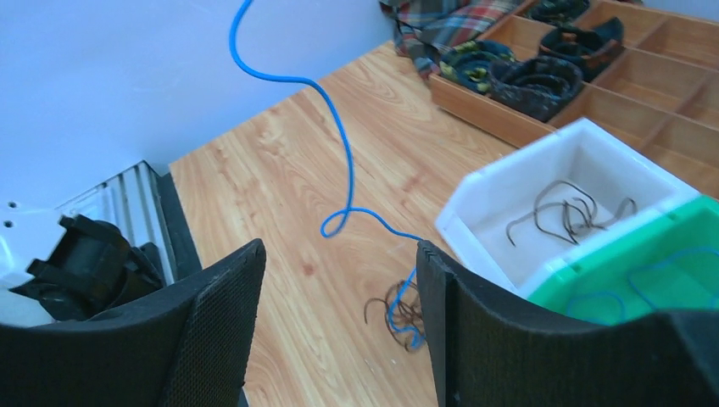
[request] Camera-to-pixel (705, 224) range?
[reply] 28.5 cm
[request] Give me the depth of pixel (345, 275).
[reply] 41.3 cm
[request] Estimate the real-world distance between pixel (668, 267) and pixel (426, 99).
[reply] 36.9 cm
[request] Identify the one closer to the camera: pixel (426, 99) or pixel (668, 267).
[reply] pixel (668, 267)
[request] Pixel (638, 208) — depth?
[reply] 33.3 cm
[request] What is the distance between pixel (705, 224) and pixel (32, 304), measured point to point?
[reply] 58.7 cm
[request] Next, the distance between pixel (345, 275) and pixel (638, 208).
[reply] 29.5 cm
